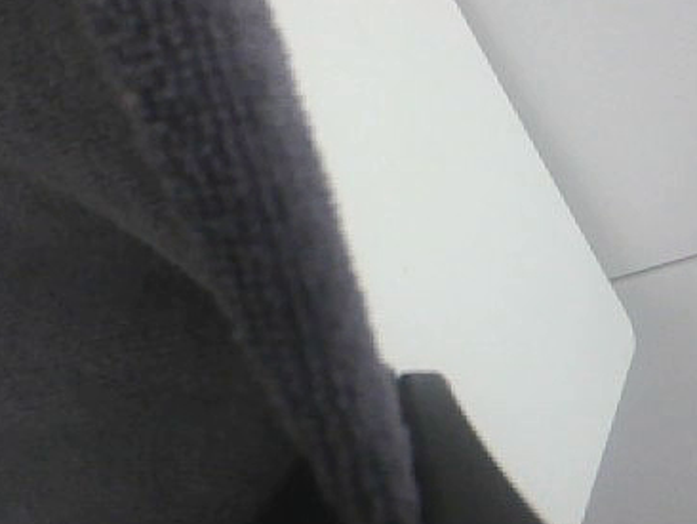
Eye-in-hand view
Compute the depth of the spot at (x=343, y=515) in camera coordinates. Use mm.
Depth: 85 mm.

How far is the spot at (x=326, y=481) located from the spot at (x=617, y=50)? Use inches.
24.5 in

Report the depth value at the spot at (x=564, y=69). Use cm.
It's about 68.3 cm away.

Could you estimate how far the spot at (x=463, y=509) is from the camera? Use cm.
8.7 cm.

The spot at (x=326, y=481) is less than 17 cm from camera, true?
yes

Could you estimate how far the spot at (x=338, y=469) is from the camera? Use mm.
Depth: 83 mm.

